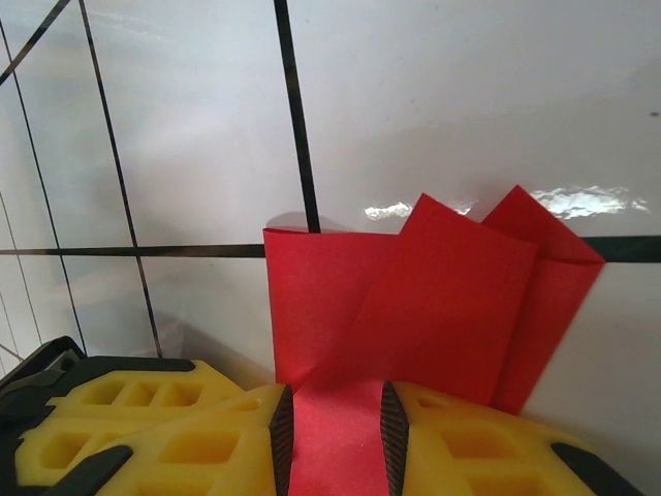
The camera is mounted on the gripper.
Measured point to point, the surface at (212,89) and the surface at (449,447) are 10 centimetres apart.
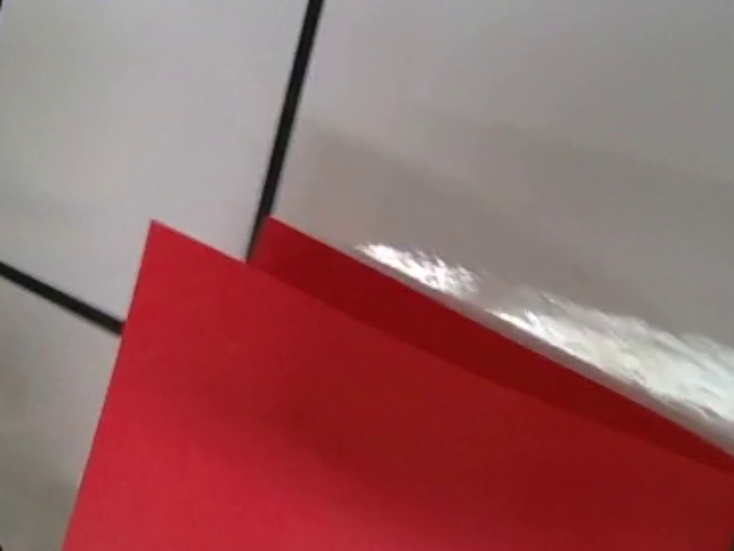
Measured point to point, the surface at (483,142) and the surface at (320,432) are 5 centimetres apart.
